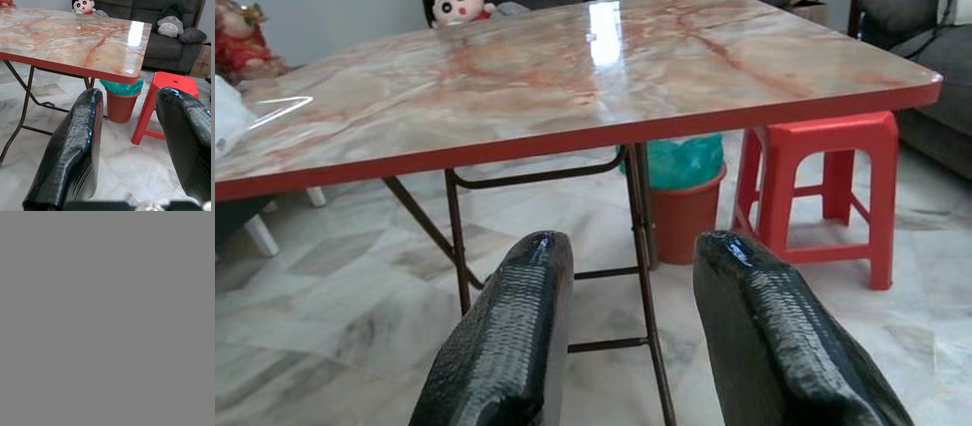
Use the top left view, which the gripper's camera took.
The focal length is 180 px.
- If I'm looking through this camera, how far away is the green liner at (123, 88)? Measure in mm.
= 1193
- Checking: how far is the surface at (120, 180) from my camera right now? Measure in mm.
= 947
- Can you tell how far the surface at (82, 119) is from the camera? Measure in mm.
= 62
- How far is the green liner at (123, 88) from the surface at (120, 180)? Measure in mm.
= 570
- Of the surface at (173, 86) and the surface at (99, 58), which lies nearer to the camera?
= surface at (99, 58)
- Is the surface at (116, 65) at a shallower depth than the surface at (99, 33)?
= Yep
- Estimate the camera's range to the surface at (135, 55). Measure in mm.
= 489
